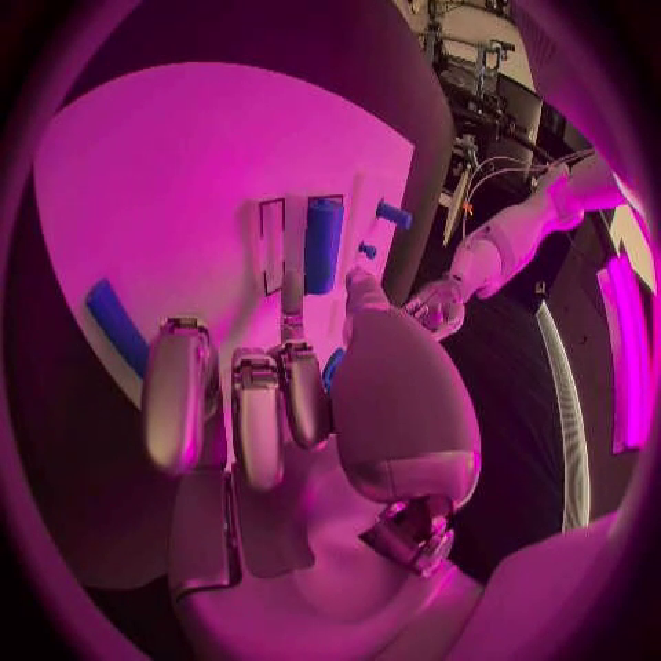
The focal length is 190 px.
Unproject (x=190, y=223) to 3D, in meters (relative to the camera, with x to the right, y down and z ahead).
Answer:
(-0.075, -0.048, 0.080)

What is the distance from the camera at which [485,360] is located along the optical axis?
1183 mm

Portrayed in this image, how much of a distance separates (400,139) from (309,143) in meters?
0.171

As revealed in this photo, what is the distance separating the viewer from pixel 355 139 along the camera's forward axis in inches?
5.45

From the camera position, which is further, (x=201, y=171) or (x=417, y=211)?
(x=417, y=211)

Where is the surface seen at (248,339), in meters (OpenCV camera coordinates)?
(-0.067, 0.005, 0.153)

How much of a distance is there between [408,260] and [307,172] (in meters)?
0.438

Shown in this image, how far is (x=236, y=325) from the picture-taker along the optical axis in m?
0.136

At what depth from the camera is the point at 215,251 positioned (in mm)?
99

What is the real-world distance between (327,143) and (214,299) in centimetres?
12.9

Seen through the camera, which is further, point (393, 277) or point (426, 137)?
point (393, 277)

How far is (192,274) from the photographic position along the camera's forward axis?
93 millimetres

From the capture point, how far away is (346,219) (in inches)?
7.08

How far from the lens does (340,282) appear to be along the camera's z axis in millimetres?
230

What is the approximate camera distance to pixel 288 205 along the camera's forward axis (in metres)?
0.110

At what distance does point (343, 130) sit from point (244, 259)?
0.122m

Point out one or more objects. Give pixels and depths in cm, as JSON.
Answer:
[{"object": "upright blue block", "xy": [324, 243], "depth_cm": 13.0}]

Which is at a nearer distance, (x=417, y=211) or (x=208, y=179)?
(x=208, y=179)
